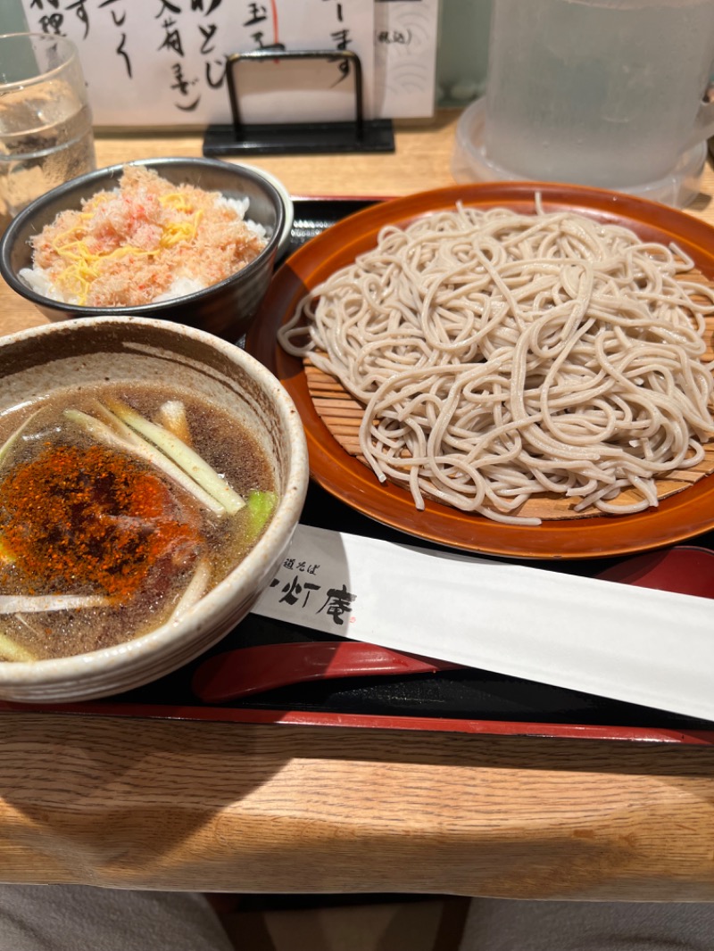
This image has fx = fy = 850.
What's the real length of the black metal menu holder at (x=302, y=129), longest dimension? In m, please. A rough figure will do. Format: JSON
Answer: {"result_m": 0.12}
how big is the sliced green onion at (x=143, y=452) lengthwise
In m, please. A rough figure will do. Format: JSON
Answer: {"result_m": 0.07}
